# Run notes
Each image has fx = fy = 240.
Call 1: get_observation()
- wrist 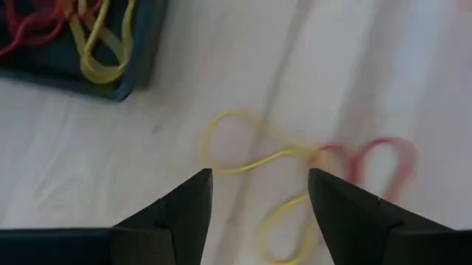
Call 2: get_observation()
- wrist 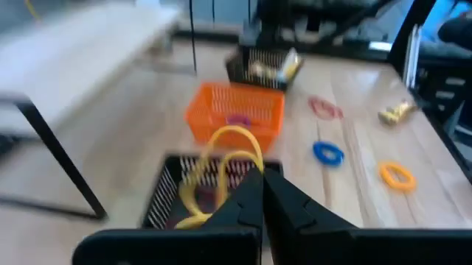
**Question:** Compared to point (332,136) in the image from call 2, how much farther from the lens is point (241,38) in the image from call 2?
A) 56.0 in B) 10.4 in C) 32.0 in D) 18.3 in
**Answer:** B

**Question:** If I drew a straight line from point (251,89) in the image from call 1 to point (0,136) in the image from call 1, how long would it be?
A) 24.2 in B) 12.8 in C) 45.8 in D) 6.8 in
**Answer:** D

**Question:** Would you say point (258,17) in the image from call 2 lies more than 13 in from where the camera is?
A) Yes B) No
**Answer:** A

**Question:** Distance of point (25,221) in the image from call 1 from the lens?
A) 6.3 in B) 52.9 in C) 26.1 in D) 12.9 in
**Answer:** A

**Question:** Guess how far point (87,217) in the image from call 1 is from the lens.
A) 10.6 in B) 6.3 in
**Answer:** B

